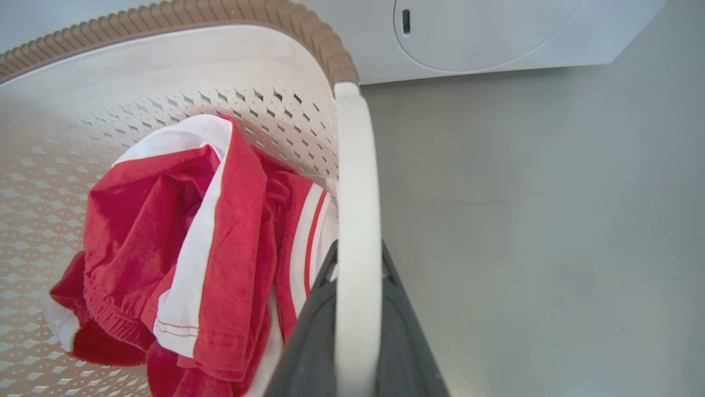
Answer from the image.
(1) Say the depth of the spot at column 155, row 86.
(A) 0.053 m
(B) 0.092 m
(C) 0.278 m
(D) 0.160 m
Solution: (D)
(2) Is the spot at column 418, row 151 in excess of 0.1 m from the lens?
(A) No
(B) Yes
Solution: (B)
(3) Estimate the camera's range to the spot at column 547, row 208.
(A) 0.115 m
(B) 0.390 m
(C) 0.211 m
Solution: (C)
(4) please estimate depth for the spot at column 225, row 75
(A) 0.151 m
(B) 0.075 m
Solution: (A)
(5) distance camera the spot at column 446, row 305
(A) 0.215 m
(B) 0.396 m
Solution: (A)
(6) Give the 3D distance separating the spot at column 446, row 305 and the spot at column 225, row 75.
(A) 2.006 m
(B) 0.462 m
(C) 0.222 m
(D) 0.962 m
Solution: (C)
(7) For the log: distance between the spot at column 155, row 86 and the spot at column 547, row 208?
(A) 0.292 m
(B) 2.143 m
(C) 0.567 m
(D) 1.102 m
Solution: (A)
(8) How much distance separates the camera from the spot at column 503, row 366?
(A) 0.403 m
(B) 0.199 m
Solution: (B)
